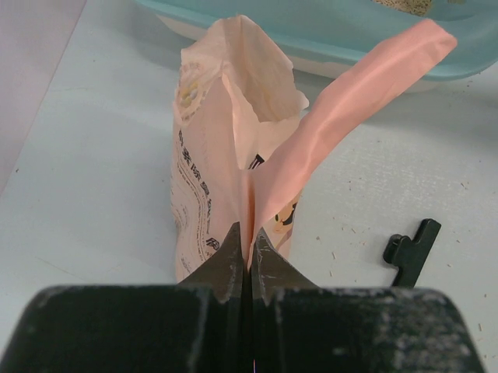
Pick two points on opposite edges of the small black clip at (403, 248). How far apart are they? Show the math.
True size: about 4.4 cm
Endpoints: (389, 242), (426, 258)
Size in pixels = sqrt((426 - 389)^2 + (258 - 242)^2) = 40 px
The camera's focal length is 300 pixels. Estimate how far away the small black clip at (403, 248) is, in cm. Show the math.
Distance = focal length * true size / size in pixels = 300 * 4.4 / 40 = 33.0 cm
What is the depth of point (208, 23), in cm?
33.6
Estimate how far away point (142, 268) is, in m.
0.397
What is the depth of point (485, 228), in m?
0.349
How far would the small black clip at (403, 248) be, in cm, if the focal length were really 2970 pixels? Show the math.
Distance = focal length * true size / size in pixels = 2970 * 4.4 / 40 = 326.7 cm
